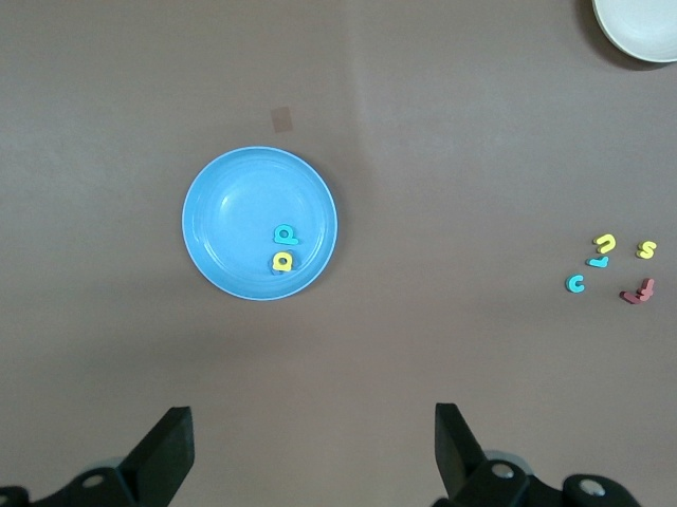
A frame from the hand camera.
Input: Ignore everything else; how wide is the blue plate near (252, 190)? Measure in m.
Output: 0.196 metres
